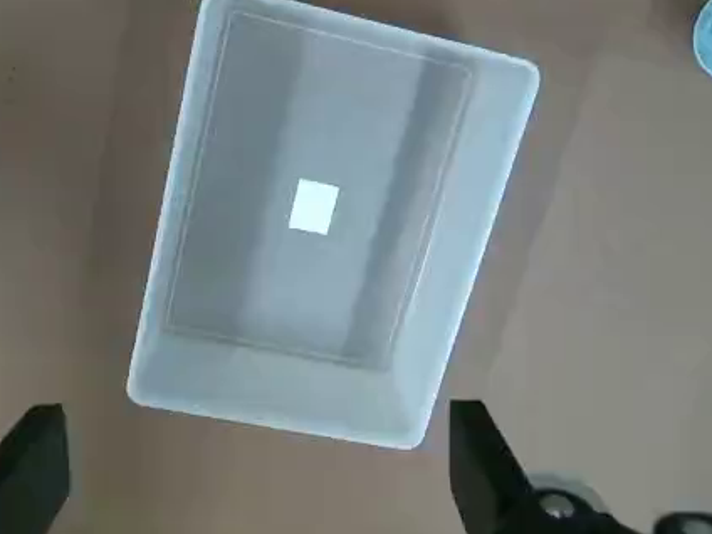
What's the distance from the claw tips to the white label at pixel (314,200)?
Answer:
421 millimetres
